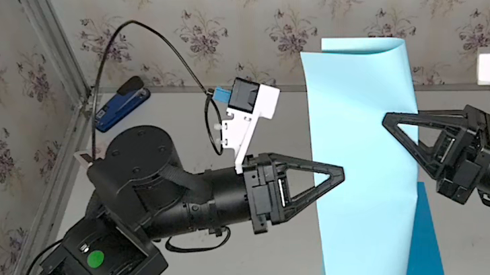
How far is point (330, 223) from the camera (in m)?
0.505
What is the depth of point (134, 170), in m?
0.399
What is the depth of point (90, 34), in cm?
113.8
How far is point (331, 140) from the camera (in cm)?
50.1
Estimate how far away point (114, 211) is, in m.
0.437
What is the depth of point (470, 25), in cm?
115.4
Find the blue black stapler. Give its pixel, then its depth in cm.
(132, 94), 116.9 cm
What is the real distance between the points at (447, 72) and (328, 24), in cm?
34.7
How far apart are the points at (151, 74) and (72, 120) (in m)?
0.221
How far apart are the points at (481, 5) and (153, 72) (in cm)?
79.9
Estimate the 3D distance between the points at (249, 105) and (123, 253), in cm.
17.6
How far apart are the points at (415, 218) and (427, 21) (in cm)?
73.2
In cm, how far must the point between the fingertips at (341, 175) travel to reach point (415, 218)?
9.2
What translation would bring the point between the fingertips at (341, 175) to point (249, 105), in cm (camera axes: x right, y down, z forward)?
-9.2, -7.0, -3.2
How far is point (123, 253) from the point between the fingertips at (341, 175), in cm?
22.1
